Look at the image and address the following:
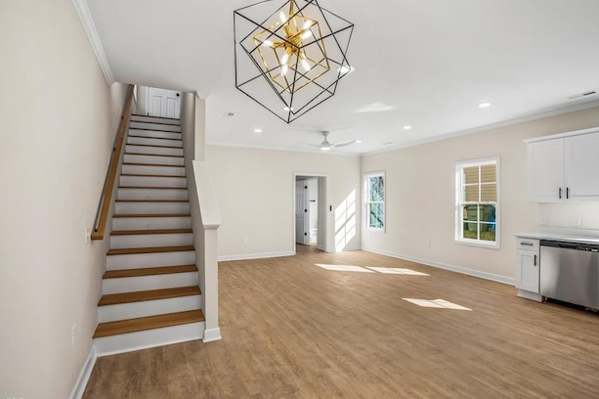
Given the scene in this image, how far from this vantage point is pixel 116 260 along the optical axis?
325 cm

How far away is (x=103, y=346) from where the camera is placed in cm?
265

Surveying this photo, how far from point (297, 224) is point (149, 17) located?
26.1 feet

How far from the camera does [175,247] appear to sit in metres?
3.59

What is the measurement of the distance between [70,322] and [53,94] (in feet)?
4.64

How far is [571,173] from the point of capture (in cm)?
415

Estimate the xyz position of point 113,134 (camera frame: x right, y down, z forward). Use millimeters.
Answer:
(-2247, -786, 3733)

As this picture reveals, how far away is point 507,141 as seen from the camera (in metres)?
5.16

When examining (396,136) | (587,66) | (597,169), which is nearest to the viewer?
(587,66)

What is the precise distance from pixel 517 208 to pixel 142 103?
7768mm

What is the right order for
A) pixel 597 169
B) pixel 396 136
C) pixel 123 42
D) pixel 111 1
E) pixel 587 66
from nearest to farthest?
1. pixel 111 1
2. pixel 123 42
3. pixel 587 66
4. pixel 597 169
5. pixel 396 136

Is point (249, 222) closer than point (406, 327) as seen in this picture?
No

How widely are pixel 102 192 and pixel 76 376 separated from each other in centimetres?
161

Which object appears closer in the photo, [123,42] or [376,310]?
[123,42]

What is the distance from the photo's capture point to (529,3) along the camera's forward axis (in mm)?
2126

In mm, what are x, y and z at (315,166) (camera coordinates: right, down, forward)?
(397, -835, 7941)

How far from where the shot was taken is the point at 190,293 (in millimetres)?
3122

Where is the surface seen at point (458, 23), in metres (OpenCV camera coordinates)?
(1.19, -1.31, 2.35)

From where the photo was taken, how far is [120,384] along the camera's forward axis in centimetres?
226

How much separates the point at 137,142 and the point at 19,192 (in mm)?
4195

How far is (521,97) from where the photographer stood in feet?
13.1

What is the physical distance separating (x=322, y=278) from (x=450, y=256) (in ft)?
8.61

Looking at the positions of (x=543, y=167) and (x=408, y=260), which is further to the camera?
(x=408, y=260)
